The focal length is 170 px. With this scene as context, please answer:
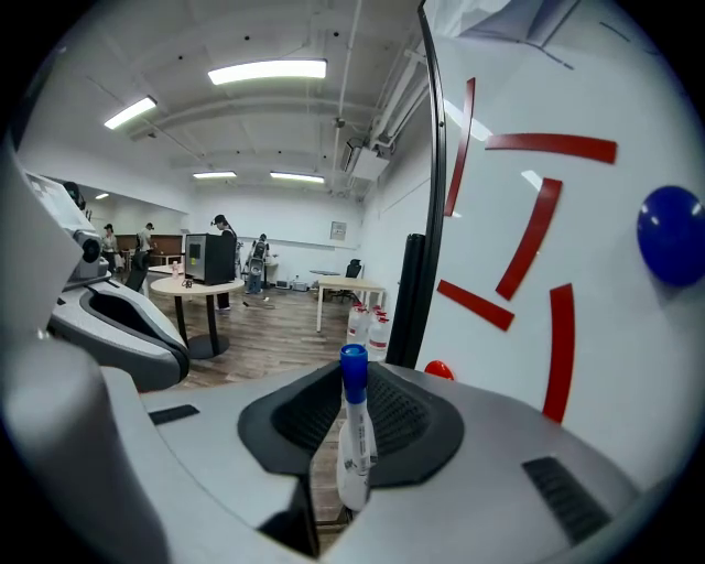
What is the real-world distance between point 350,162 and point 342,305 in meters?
3.134

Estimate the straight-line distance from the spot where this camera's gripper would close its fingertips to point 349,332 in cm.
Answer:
223.4

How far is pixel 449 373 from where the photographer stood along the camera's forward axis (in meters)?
0.095

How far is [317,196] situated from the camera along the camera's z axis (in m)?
4.478

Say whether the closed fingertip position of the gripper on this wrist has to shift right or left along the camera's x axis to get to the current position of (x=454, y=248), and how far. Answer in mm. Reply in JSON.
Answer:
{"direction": "right", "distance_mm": 81}

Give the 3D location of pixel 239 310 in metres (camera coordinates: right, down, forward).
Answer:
(-2.166, 0.550, 2.754)

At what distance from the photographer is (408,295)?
0.156m

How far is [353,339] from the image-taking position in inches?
87.42

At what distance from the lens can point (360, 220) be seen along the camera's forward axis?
191.09 inches

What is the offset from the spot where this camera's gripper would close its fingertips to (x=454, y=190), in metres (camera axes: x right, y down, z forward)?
(0.086, -0.125, 0.003)

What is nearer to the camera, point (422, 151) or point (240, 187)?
point (422, 151)

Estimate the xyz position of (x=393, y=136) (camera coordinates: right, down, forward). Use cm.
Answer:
(51.6, -189.2, 172.7)

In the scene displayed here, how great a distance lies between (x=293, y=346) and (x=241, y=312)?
1.476m

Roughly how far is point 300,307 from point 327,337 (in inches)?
54.24

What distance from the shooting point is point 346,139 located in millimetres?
2492

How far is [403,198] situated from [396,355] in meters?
2.549

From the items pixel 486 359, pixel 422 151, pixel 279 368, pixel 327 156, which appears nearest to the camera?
pixel 486 359

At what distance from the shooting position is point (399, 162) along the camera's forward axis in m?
2.436

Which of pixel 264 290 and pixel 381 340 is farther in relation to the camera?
pixel 264 290

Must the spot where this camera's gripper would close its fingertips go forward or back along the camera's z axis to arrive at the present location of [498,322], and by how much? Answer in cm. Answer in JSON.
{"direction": "back", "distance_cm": 3.5}

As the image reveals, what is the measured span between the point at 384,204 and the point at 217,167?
449.4cm

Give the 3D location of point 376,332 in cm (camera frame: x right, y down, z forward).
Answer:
(26.4, 61.5, 193.6)

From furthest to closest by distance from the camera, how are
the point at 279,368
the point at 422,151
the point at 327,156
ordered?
the point at 327,156, the point at 422,151, the point at 279,368

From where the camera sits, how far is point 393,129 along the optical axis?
1.601 m

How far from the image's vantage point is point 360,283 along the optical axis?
294.6 cm

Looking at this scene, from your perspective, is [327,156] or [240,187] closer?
[327,156]

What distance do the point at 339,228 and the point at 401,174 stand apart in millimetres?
2704
